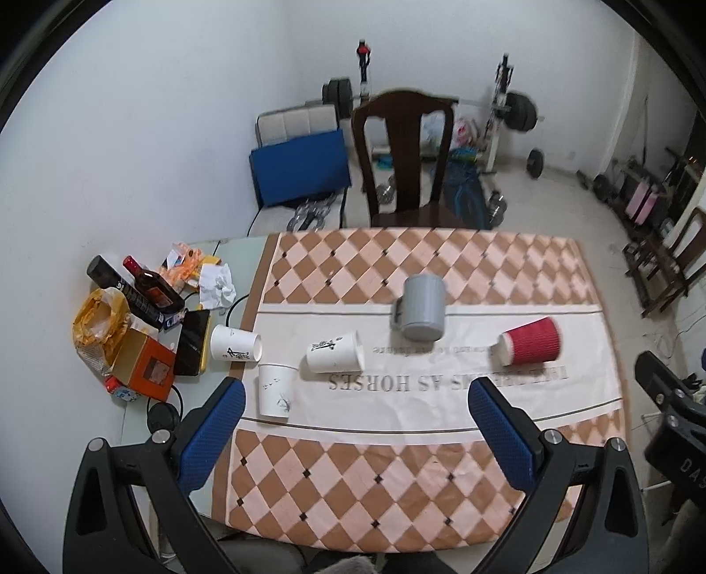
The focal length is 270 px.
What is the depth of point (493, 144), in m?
1.747
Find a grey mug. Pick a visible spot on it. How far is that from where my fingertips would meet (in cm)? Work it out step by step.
Where the fingertips would meet: pixel (354, 370), depth ≈ 13.1 cm
Grey mug: pixel (421, 306), depth ≈ 47.3 cm
Ahead = object depth − fingertip depth = 47.3 − 13.1 = 34.2 cm
Right of the fingertips ≈ 11.9 cm
Down from the fingertips ≈ -2.2 cm
Distance = √(ahead² + right² + down²) = √(34.2² + 11.9² + (-2.2)²) = 36.3 cm
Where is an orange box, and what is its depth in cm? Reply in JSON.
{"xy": [143, 368], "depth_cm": 41.9}
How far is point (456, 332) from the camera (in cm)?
52.3
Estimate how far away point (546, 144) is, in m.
1.837
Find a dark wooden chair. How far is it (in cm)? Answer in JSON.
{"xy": [403, 154], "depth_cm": 100.2}
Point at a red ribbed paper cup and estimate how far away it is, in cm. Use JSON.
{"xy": [531, 341], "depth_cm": 41.8}
